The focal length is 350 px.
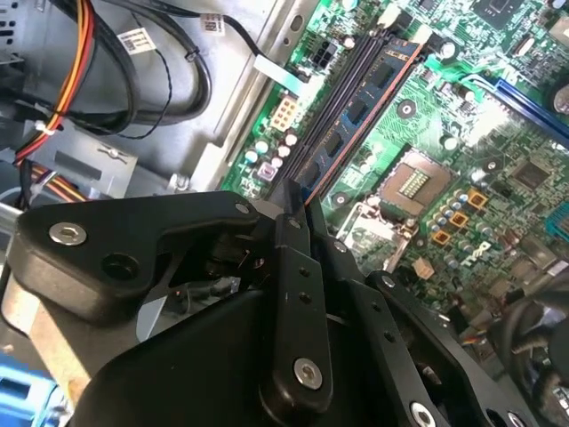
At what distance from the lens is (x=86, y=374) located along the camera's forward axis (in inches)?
2.27

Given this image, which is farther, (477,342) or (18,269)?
(477,342)

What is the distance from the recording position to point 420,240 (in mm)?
273

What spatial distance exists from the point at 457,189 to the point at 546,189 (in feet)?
0.210

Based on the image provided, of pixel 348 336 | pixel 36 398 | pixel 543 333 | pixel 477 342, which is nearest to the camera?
pixel 348 336

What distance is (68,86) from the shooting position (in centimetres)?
17.5

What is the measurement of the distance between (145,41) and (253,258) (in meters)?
0.174

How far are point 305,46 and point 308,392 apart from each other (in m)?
0.197

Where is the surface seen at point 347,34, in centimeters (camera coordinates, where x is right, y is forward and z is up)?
(3.7, 20.2, 10.4)

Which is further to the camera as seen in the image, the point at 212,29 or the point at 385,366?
the point at 212,29

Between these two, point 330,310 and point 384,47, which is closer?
point 330,310

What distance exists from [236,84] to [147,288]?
194 millimetres

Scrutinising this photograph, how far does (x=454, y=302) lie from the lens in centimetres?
30.3

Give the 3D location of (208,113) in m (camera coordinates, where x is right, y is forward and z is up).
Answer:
(-0.052, 0.244, 0.069)

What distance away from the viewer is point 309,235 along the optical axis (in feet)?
0.425

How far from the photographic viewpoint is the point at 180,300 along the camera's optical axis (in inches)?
9.66

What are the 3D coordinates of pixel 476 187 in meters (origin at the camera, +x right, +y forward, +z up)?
(0.138, 0.251, 0.018)

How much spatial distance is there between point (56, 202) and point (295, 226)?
21.1cm

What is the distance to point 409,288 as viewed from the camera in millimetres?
294

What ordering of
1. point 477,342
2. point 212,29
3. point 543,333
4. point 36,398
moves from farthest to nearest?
point 477,342
point 543,333
point 212,29
point 36,398

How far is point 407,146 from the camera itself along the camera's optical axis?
0.775ft

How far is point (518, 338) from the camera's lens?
23.1 cm

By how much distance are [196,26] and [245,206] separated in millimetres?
158
